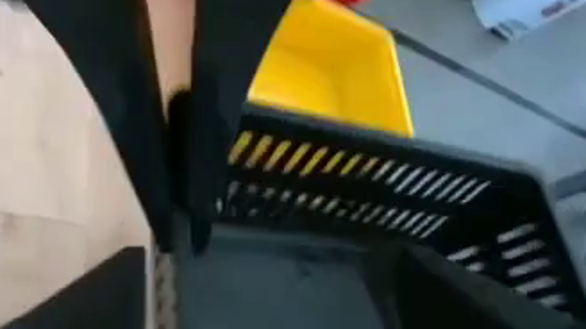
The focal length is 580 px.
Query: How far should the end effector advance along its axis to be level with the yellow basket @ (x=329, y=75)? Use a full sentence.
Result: Along the tool axis, the yellow basket @ (x=329, y=75) sits beyond the tool tip by 375 millimeters.
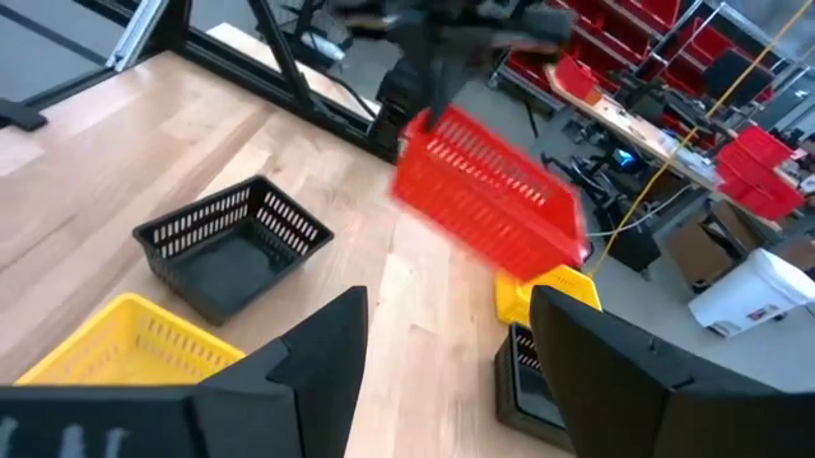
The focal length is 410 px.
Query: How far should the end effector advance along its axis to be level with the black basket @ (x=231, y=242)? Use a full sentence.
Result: Along the tool axis, the black basket @ (x=231, y=242) sits beyond the tool tip by 309 millimeters.
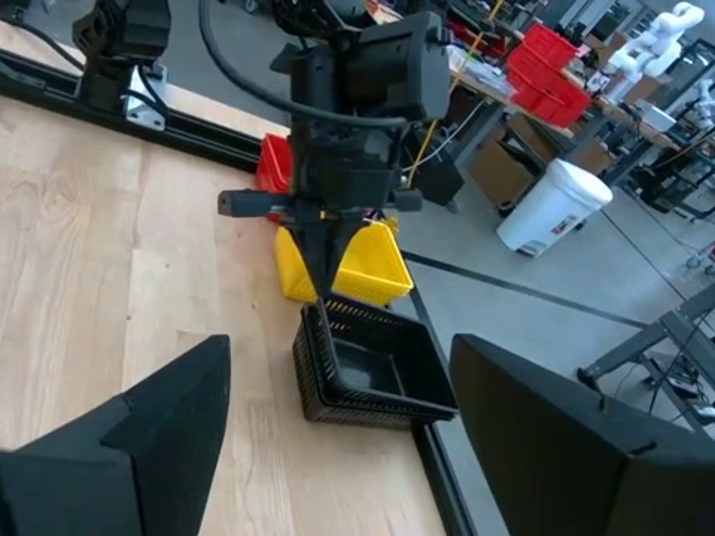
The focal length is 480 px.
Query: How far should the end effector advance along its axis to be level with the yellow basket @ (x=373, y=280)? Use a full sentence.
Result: Along the tool axis, the yellow basket @ (x=373, y=280) sits beyond the tool tip by 404 millimeters.
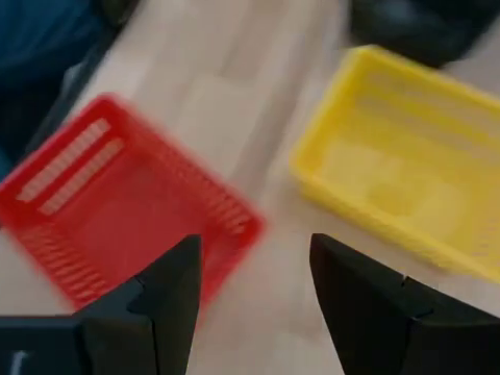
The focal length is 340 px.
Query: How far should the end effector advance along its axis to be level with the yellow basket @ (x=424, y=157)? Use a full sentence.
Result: Along the tool axis, the yellow basket @ (x=424, y=157) sits beyond the tool tip by 161 millimeters.
